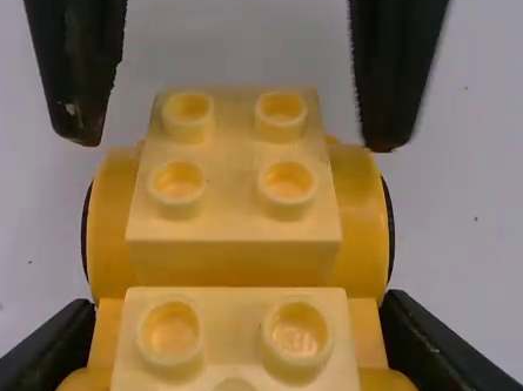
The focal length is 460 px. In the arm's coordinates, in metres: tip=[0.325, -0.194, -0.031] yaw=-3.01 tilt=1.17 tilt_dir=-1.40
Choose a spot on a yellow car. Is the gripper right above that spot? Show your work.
Yellow car: at (235, 258)
Going straight down, the gripper lands at: (235, 322)
Offset right in the image: about 0.002 m
Offset up in the image: about -0.001 m
Image right, in the arm's axes = (cos(yaw), sin(yaw)) = (cos(-3.01), sin(-3.01)) = (-0.991, -0.131)
Image up, in the arm's axes = (-sin(yaw), cos(yaw)) = (0.131, -0.991)
Move = offset right * image right + offset up * image up = 0.002 * (-0.991, -0.131) + (-0.001) * (0.131, -0.991) = (-0.002, 0.001) m
New position = tip + move = (0.325, -0.194) + (-0.002, 0.001) = (0.323, -0.193) m
Distance to move = sqrt((-0.002)^2 + 0.001^2) = 0.002 m
Lined up (within 0.02 m)? 0.002 < 0.02, so yes
